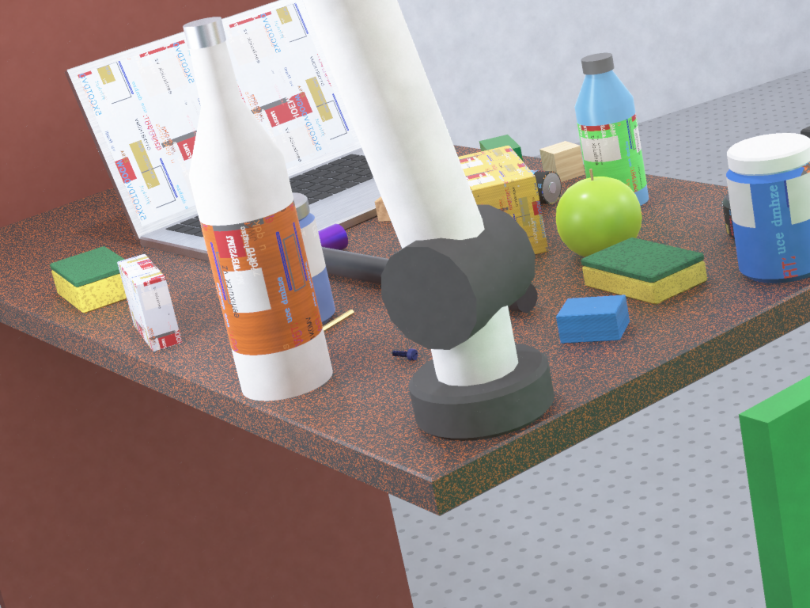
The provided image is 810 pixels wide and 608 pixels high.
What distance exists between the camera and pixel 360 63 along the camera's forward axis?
1.175 metres

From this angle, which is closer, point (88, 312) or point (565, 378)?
point (565, 378)

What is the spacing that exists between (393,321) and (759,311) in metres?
0.312

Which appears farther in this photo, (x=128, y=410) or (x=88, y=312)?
(x=128, y=410)

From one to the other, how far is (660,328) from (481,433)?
0.212 meters

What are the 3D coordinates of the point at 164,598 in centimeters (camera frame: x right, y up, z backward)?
(-32.1, -39.1, -228.8)

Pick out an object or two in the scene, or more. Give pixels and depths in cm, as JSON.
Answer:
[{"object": "block", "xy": [592, 319], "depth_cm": 135.1}, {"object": "bolt", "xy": [407, 354], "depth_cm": 139.4}]

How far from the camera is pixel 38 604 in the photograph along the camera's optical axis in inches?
85.82

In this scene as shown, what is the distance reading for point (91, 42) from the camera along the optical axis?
82.49 inches

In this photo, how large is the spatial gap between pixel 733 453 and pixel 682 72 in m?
2.340

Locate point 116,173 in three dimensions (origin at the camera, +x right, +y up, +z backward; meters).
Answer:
(-0.312, 0.141, -1.861)

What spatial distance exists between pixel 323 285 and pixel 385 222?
0.281 metres

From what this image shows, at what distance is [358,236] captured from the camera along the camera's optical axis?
68.79 inches

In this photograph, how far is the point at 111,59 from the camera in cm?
187.9

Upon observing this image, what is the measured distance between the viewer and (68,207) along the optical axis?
82.52 inches

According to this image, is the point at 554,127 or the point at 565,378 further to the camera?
the point at 554,127

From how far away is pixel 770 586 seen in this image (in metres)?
0.909

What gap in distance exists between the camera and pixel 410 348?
4.670 feet
